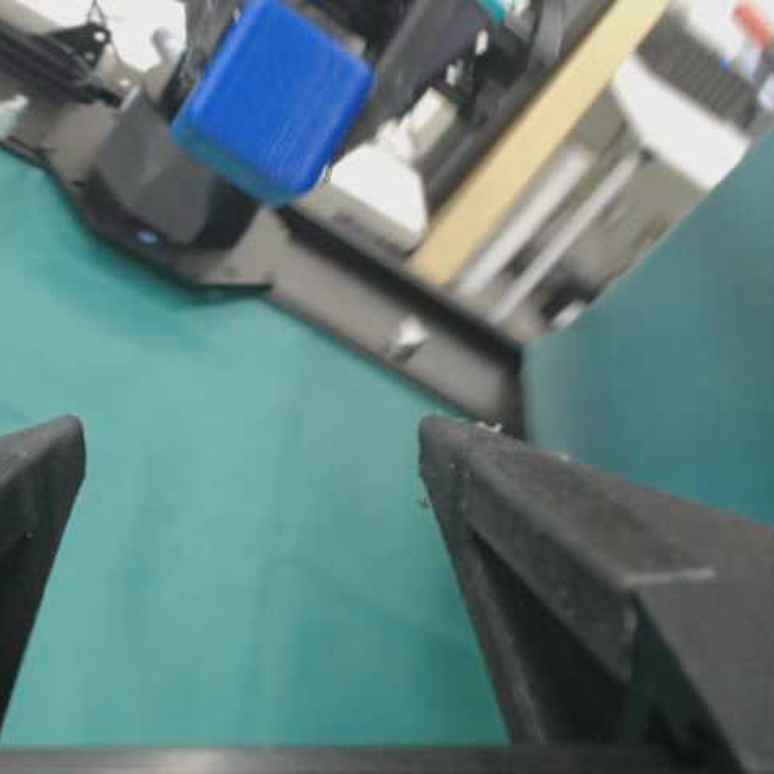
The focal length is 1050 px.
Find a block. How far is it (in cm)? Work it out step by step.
Location: (270, 95)
Edge pixels: (210, 62), (339, 144)
Size in pixels = sqrt((339 - 210)**2 + (144 - 62)**2) = 153 px
Actual size ~ 4.0 cm
Distance from the camera = focal length * actual size / size in pixels = 1050 * 4.0 / 153 = 27.5 cm
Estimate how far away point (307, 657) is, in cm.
56.6
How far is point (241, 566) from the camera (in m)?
0.581
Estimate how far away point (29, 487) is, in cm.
13.0
